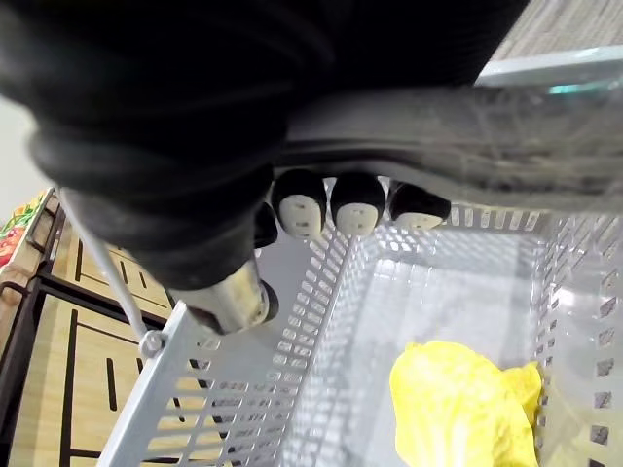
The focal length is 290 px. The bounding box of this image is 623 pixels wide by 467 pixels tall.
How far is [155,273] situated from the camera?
7.2cm

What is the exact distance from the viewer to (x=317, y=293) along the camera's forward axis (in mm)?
328

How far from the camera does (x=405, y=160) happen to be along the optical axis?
73 millimetres

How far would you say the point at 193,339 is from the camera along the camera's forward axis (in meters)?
0.18

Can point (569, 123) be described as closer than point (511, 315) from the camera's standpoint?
Yes

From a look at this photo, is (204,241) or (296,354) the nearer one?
(204,241)

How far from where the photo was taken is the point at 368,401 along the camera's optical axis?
299mm

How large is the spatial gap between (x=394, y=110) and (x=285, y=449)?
33.9 centimetres

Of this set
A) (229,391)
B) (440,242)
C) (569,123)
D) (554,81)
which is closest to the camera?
(569,123)

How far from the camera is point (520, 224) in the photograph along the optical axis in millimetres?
300

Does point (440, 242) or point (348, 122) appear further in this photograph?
point (440, 242)

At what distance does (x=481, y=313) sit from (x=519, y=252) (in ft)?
0.24

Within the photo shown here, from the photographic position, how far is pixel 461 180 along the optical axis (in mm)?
72

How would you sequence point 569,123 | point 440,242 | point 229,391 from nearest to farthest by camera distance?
point 569,123 < point 229,391 < point 440,242

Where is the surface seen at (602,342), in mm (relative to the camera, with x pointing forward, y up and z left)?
(134, -46, -139)

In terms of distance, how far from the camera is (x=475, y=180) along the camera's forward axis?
0.230 ft

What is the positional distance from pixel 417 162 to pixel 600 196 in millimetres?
40

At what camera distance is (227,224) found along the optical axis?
64 mm

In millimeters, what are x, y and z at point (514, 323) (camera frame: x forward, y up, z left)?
(275, -75, -197)

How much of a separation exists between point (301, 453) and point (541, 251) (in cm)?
31.1

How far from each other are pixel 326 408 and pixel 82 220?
312 millimetres

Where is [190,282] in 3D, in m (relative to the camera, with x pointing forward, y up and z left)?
(0.074, -0.010, 0.029)

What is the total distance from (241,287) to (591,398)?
16.8 centimetres
